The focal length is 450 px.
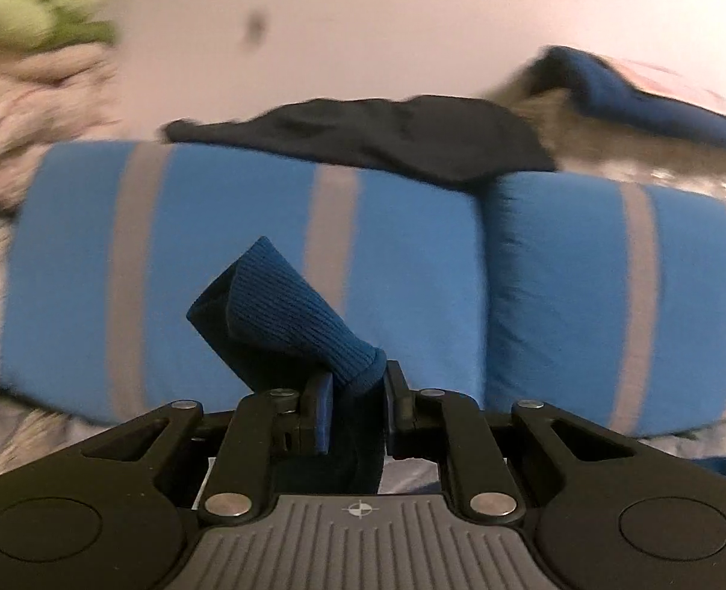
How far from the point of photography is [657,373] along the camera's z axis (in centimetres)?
45.0

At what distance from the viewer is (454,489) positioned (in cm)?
6.6

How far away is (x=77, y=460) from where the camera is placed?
65mm

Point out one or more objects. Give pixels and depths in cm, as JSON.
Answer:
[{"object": "sleeve cuff", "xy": [291, 313], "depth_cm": 12.7}]

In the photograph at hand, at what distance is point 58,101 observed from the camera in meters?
0.450

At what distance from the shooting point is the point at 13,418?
0.400 metres

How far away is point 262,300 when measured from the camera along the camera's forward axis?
12.7 centimetres

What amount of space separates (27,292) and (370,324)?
36.9cm

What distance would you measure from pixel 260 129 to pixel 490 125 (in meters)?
0.284

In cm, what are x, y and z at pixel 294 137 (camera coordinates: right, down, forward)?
(-7.6, -17.4, 47.2)

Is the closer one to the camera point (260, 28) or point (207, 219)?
point (207, 219)

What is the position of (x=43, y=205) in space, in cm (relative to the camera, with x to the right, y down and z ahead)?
(-35.0, -9.3, 39.3)

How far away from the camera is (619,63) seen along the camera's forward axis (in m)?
0.497

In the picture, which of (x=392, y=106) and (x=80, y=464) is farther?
(x=392, y=106)

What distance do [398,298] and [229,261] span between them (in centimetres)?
16.8

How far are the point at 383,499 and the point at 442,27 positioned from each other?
0.778m

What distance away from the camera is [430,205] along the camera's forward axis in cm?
46.8

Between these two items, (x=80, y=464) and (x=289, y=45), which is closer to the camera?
(x=80, y=464)
